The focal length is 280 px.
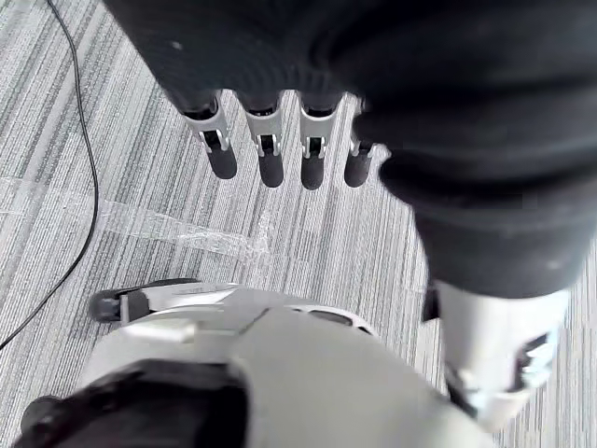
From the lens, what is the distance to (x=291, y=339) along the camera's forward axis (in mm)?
93

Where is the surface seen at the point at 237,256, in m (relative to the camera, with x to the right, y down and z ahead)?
(-0.145, 0.050, 0.590)

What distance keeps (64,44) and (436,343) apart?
111.5 centimetres

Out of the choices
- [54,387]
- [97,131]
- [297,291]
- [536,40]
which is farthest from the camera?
[297,291]

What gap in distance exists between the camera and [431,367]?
2.713 feet

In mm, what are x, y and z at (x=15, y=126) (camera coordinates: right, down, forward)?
(-482, -174, 462)

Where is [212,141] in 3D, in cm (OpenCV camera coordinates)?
(-4.6, -4.4, 13.9)

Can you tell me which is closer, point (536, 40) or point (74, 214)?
point (536, 40)

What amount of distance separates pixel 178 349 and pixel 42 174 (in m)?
0.56

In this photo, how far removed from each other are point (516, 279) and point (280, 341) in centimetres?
6.9

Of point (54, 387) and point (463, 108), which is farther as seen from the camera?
point (54, 387)

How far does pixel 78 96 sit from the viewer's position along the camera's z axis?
0.51 m

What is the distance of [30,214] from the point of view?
0.46m

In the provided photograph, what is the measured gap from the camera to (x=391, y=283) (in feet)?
2.57

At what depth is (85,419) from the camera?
74mm

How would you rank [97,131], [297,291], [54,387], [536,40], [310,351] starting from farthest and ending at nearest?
[297,291] > [97,131] > [54,387] > [310,351] > [536,40]

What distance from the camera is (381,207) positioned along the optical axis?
79.6 centimetres

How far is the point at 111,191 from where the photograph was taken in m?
0.51

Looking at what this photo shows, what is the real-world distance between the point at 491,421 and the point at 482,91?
2.82 inches

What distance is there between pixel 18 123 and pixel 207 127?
57.2 cm

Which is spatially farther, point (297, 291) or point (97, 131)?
point (297, 291)

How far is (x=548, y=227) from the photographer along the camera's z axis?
0.129 ft

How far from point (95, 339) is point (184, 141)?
1.285ft
